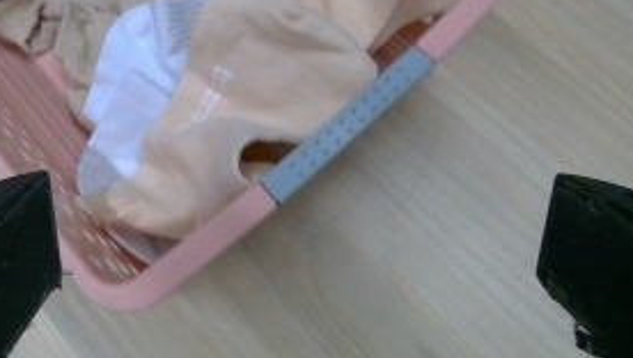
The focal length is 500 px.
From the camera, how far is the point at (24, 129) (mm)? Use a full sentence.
From where the picture was taken, the point at (24, 129) is about 234 mm away.
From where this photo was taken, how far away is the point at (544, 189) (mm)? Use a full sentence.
The picture puts the point at (544, 189) at a depth of 268 mm.
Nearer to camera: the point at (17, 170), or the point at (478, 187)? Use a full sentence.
The nearer to the camera, of the point at (17, 170) and the point at (478, 187), is the point at (17, 170).
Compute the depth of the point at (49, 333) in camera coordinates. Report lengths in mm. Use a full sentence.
The distance from the camera to the point at (49, 333) is 222 mm.
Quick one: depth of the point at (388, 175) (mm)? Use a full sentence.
The camera is separated from the point at (388, 175) by 261 mm.
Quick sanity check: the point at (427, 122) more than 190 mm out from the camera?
Yes
